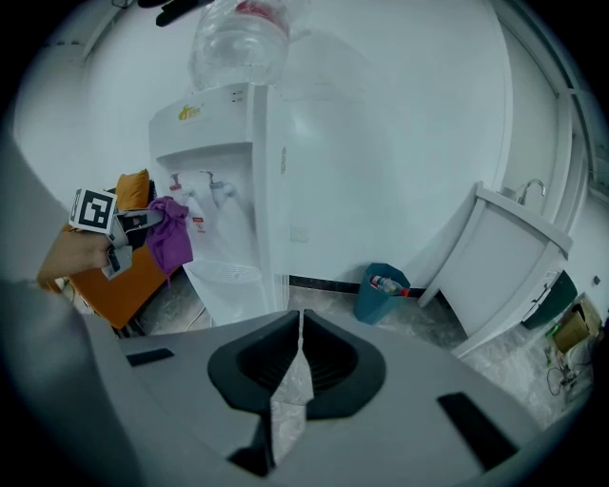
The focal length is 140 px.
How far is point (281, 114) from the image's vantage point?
24.9 cm

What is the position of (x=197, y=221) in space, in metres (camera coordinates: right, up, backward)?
(-0.276, 0.053, -0.316)

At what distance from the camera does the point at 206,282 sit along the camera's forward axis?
1.295 feet

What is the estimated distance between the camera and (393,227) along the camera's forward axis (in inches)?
24.74

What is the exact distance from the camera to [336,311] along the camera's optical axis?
2.542 ft

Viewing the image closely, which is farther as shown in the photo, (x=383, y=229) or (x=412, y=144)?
(x=383, y=229)

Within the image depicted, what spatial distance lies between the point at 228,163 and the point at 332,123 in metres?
0.438

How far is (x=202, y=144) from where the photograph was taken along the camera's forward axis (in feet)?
0.639

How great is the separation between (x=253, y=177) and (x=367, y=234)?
59.0 centimetres

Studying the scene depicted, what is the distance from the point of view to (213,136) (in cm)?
18.9

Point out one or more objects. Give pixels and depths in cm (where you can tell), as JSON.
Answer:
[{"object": "teal bin", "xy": [381, 290]}, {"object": "white cabinet", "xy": [514, 271]}, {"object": "cloth", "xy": [171, 241], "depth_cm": 26.1}, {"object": "drip tray", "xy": [225, 277], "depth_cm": 34.6}]

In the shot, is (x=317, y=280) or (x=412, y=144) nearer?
(x=412, y=144)

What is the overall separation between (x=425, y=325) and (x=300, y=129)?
125.7 cm

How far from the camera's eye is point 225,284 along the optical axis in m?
0.383

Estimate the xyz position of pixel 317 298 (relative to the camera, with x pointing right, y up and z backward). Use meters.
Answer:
(0.075, -0.347, -0.845)

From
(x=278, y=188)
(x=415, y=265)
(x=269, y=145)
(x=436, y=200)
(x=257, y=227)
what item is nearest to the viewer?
(x=269, y=145)

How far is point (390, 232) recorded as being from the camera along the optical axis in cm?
64.3

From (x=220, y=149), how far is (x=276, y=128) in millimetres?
117
